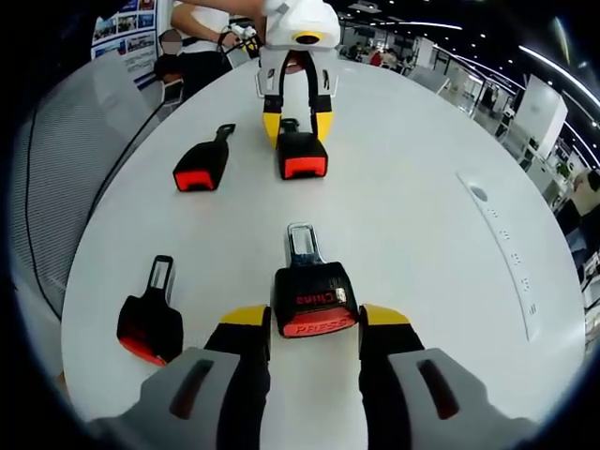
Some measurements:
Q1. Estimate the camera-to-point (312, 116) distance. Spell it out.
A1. twenty-two centimetres

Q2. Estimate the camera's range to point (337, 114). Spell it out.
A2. thirty-four centimetres

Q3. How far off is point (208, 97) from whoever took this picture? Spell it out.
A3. forty centimetres

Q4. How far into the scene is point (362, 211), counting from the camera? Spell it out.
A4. nineteen centimetres

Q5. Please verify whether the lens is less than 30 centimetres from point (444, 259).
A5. yes

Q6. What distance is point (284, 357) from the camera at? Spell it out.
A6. eleven centimetres

